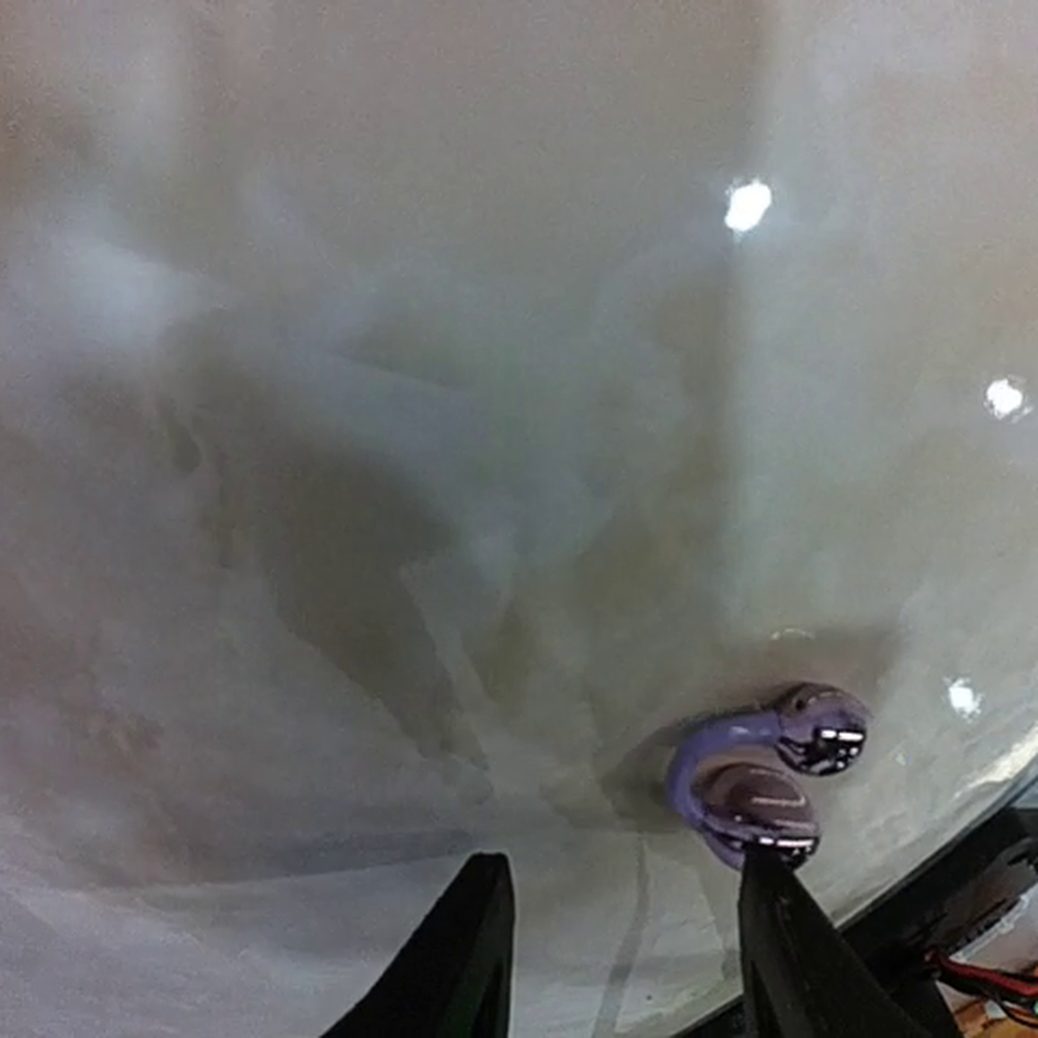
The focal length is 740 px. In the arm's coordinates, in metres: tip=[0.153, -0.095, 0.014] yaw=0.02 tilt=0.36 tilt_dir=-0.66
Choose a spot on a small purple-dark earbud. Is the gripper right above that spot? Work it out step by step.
Small purple-dark earbud: pixel (742, 805)
Spot straight below the gripper: (601, 814)
Gap right in the picture ≈ 0.017 m
Gap up in the picture ≈ 0.009 m
Picture right, in the arm's axes = (cos(yaw), sin(yaw)) = (cos(0.02), sin(0.02)) = (1.000, 0.020)
Picture up, in the arm's axes = (-sin(yaw), cos(yaw)) = (-0.020, 1.000)
Move = gap right × picture right + gap up × picture up = 0.017 × (1.000, 0.020) + 0.009 × (-0.020, 1.000) = (0.017, 0.009) m
New position = tip + move = (0.153, -0.095) + (0.017, 0.009) = (0.170, -0.086) m
Distance to move = √(0.017² + 0.009²) = 0.019 m
Lined up (within 0.02 m)? 0.019 < 0.02, so yes
